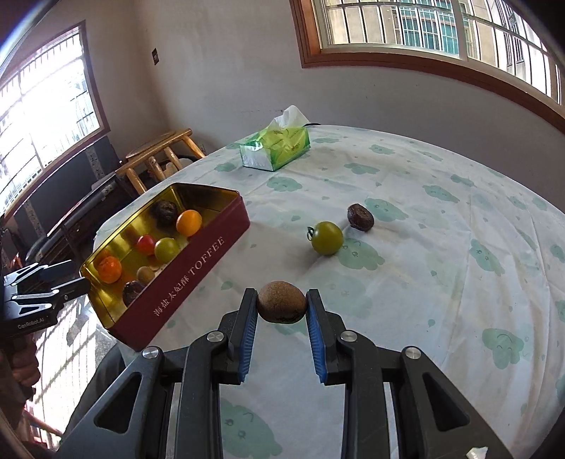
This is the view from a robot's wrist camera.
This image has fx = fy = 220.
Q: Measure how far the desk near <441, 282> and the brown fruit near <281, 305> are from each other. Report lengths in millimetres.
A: 188
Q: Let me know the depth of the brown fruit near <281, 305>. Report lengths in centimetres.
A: 10.7
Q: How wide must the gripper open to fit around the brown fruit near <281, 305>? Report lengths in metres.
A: 0.026
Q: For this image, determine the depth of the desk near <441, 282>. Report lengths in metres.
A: 0.183
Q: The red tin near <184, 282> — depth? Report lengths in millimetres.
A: 220
